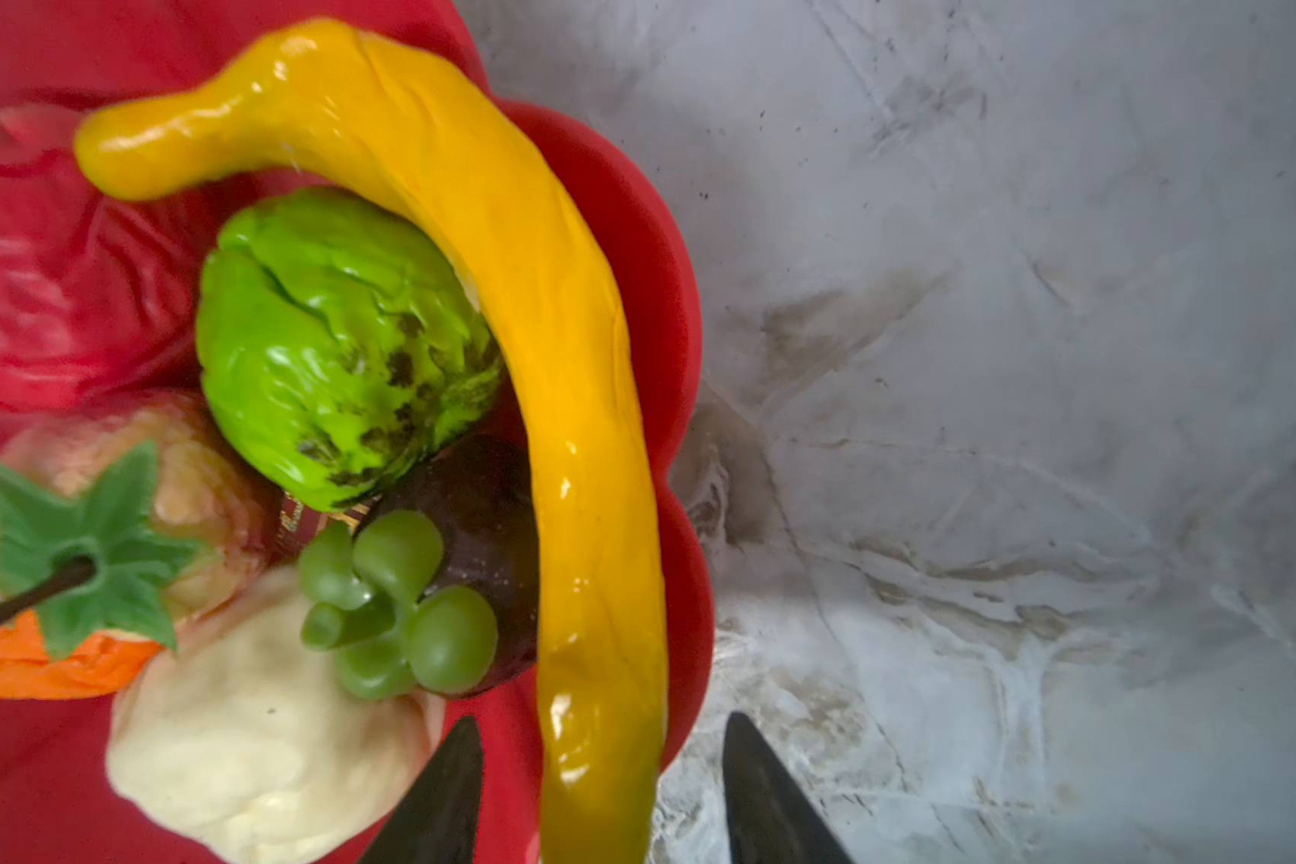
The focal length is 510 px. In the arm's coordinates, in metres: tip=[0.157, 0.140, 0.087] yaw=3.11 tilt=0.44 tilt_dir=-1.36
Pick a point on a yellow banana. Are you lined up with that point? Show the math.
Yellow banana: pixel (515, 236)
Where the gripper would land: (607, 744)
Error right in the image: about -0.017 m
Error up in the image: about 0.087 m
Image right, in the arm's axes = (cos(yaw), sin(yaw)) = (cos(3.11), sin(3.11)) = (-1.000, 0.032)
Image up, in the arm's axes = (-sin(yaw), cos(yaw)) = (-0.032, -1.000)
Move = error right * image right + error up * image up = -0.017 * (-1.000, 0.032) + 0.087 * (-0.032, -1.000) = (0.014, -0.088) m
Goal = tip + move = (0.157, 0.140) + (0.014, -0.088) = (0.171, 0.052) m
Length of the move = sqrt(0.014^2 + (-0.088)^2) = 0.089 m
Lined up (within 0.02 m)? 0.089 >= 0.02, so no
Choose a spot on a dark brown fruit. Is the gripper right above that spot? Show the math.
Dark brown fruit: pixel (485, 503)
Where the gripper would land: (607, 744)
Error right in the image: about -0.028 m
Error up in the image: about 0.039 m
Image right, in the arm's axes = (cos(yaw), sin(yaw)) = (cos(3.11), sin(3.11)) = (-1.000, 0.032)
Image up, in the arm's axes = (-sin(yaw), cos(yaw)) = (-0.032, -1.000)
Move = error right * image right + error up * image up = -0.028 * (-1.000, 0.032) + 0.039 * (-0.032, -1.000) = (0.027, -0.040) m
Goal = tip + move = (0.157, 0.140) + (0.027, -0.040) = (0.184, 0.100) m
Length of the move = sqrt(0.027^2 + (-0.040)^2) = 0.048 m
Lined up (within 0.02 m)? 0.048 >= 0.02, so no
